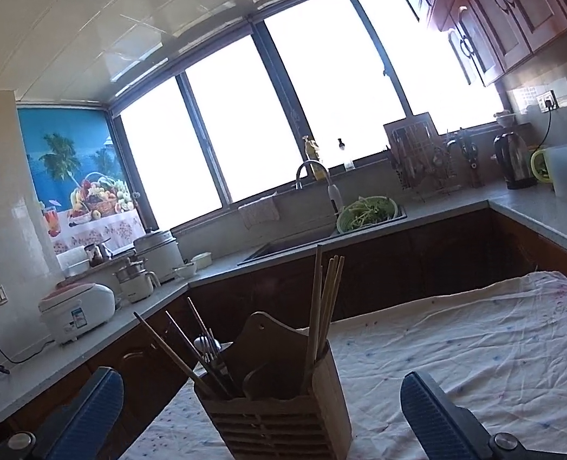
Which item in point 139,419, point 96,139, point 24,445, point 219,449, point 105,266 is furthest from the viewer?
point 96,139

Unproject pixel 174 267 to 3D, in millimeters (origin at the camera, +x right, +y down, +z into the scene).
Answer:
(-641, 214, 1881)

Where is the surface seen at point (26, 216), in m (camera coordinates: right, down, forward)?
(-1.332, -0.118, 1.372)

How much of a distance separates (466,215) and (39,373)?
1.670 metres

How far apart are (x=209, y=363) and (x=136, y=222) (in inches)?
88.31

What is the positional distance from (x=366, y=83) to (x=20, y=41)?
1943 millimetres

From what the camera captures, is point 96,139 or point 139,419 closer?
point 139,419

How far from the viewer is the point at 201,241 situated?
7.181ft

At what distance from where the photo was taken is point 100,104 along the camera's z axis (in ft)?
7.540

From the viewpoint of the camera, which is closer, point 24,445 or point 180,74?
point 24,445

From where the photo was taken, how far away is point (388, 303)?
1330 mm

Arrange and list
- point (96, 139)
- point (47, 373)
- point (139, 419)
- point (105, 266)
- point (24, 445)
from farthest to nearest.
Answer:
point (96, 139), point (105, 266), point (139, 419), point (47, 373), point (24, 445)

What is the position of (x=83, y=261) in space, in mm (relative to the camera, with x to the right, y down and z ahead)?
(-1150, 154, 1671)

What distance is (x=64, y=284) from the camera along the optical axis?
1.465 m

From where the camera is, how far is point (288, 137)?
2089 millimetres

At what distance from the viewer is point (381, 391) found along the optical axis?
16.33 inches

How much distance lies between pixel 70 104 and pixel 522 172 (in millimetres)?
2755

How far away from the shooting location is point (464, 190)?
1.443 metres

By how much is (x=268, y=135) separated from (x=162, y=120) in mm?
850

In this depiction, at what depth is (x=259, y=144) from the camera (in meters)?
2.159

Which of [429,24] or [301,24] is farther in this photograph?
[301,24]

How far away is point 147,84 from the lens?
88.48 inches

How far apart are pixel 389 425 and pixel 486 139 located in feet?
5.339
